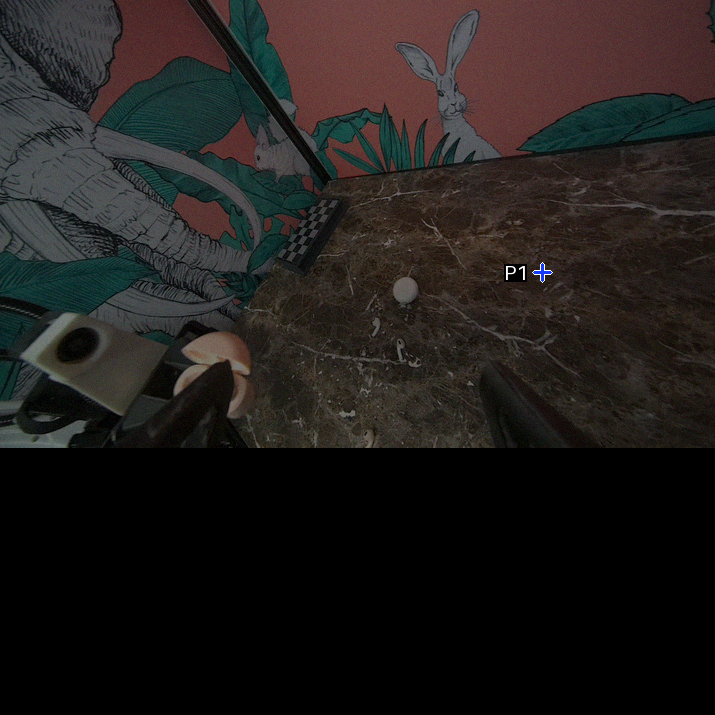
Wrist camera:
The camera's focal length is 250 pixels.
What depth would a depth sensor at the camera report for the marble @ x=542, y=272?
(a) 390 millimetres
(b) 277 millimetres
(a)
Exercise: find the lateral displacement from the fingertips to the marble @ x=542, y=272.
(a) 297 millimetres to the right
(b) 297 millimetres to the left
(a)
